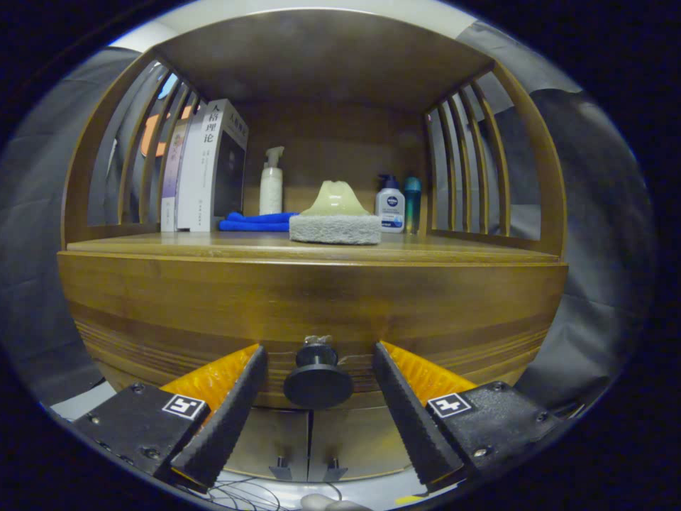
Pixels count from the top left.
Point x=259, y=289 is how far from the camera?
Approximately 12.8 cm.
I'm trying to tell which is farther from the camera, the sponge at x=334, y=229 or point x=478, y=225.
That would be point x=478, y=225.
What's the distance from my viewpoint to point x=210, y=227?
The camera is 28.6 cm from point x=210, y=227.
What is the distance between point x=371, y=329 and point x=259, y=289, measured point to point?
About 7.7 cm.
